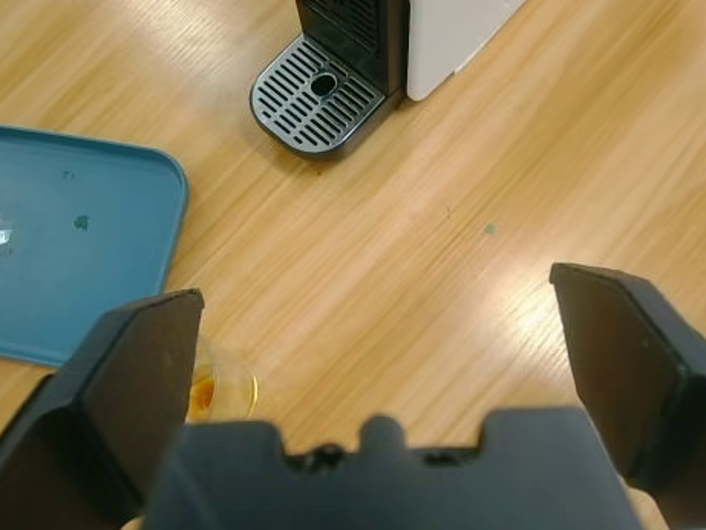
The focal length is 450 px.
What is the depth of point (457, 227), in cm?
33.4
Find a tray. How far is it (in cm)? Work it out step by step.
Location: (17, 233)
Opposite edges: (6, 356), (43, 132)
Size in pixels = sqrt((43 - 6)^2 + (356 - 132)^2) = 227 px
True size ≈ 17.4 cm
Distance = focal length * true size / size in pixels = 450 * 17.4 / 227 = 34.5 cm
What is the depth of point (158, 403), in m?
0.096
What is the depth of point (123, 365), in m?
0.085
